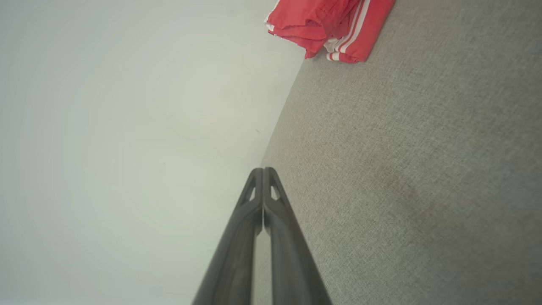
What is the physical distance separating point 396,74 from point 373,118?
4.1 centimetres

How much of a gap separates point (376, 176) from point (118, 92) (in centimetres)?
62.2

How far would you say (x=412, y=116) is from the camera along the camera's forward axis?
156mm

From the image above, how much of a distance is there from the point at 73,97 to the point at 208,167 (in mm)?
374

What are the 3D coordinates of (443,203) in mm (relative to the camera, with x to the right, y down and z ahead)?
(105, 21, 123)

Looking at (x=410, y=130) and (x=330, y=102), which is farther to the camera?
(x=330, y=102)

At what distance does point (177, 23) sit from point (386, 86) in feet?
1.767

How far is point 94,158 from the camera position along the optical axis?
1.812ft

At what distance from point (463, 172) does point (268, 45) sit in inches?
21.63

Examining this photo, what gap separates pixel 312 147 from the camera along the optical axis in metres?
0.289

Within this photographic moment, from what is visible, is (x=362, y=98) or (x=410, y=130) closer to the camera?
(x=410, y=130)

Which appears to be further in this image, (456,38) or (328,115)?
(328,115)

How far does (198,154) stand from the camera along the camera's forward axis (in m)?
0.652

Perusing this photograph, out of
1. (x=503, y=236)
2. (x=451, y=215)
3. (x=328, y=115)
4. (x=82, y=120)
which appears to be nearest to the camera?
(x=503, y=236)

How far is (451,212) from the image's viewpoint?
4.66 inches

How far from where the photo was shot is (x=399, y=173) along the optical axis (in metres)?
0.154

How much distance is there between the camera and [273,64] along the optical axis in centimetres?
56.7

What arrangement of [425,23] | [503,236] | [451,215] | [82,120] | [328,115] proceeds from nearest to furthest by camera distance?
[503,236] → [451,215] → [425,23] → [328,115] → [82,120]

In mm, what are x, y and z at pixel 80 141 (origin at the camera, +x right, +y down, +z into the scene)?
(-495, -70, 528)

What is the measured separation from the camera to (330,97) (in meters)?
0.282

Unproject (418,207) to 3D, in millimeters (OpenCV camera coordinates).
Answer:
(98, 26, 136)

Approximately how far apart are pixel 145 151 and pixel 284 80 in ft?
1.438

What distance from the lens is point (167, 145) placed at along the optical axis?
60.3 cm
